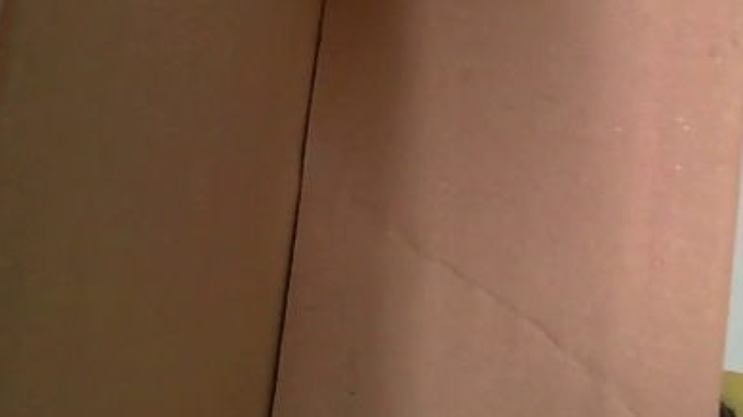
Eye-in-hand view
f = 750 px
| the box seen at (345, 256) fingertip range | 0.034 m |
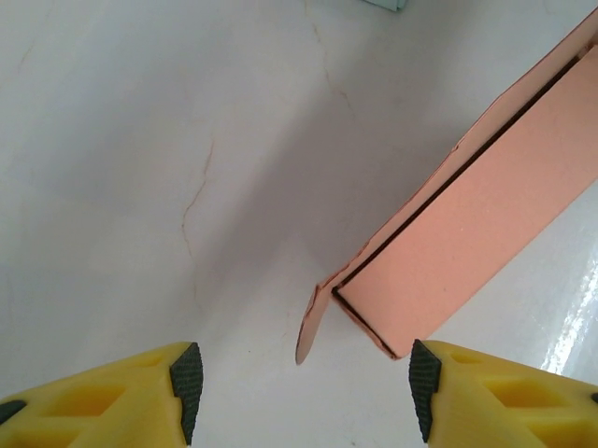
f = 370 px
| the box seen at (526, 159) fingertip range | 0.116 m |
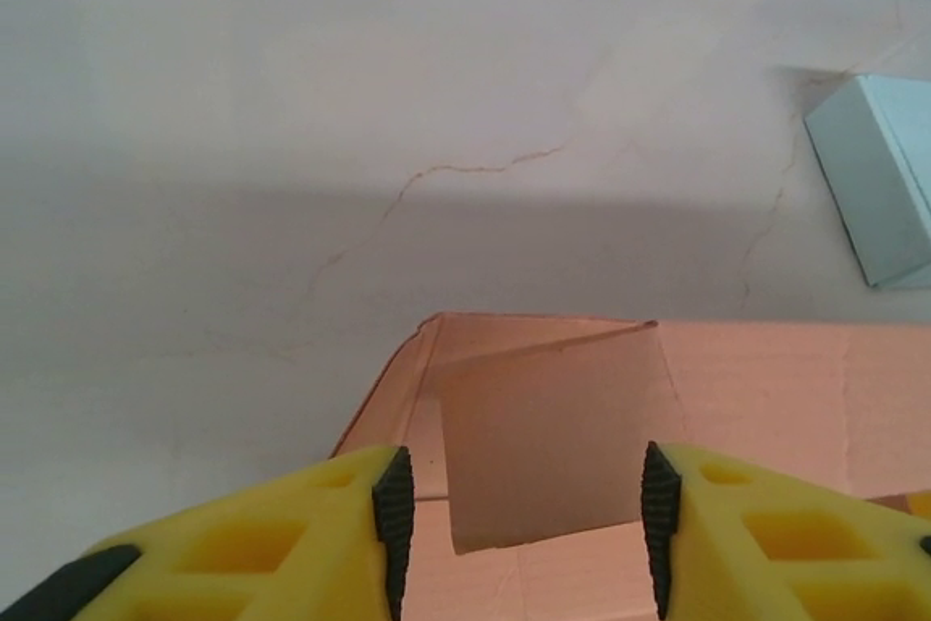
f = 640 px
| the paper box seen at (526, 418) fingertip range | 0.028 m |
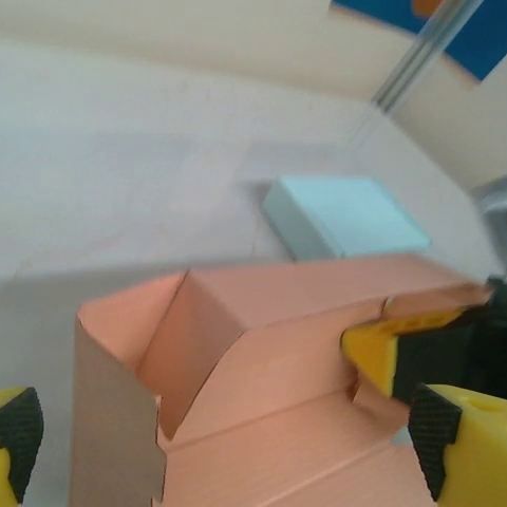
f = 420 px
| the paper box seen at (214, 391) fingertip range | 0.109 m |
